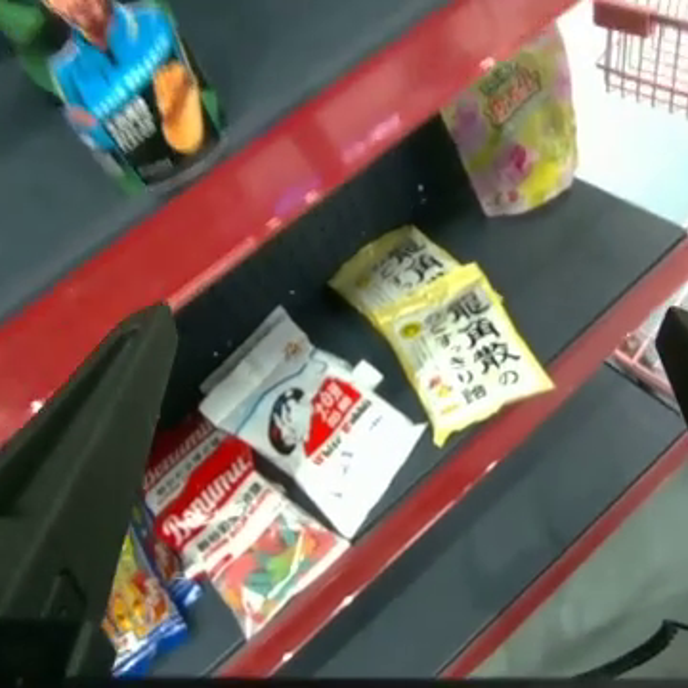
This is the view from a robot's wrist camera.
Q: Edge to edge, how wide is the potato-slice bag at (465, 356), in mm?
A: 125
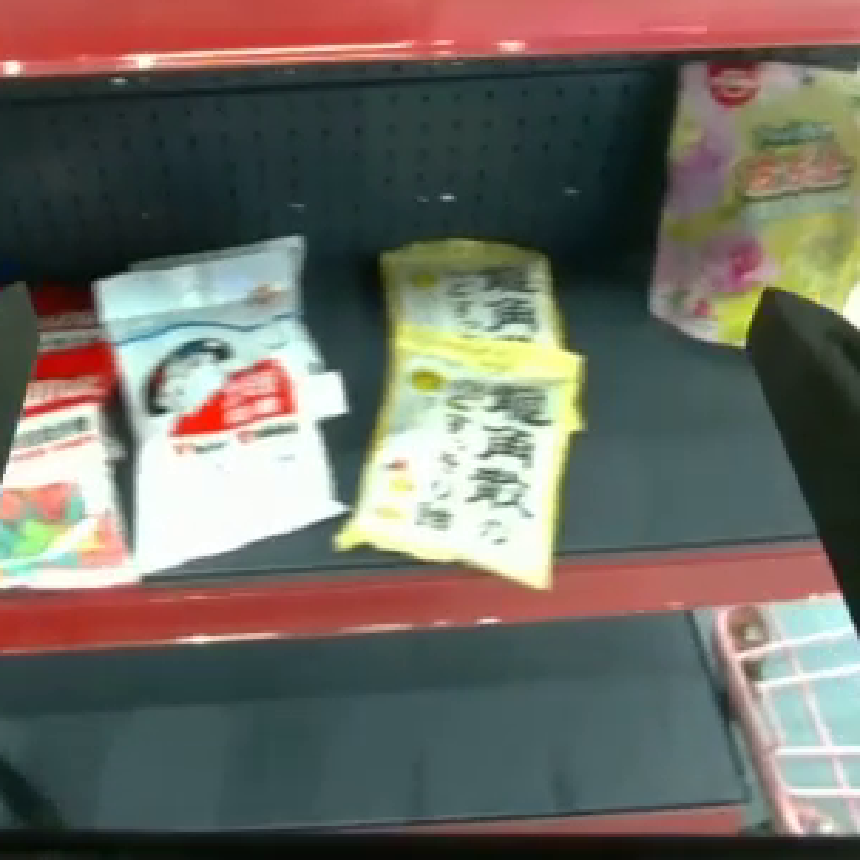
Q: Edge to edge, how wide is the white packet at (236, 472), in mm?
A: 124
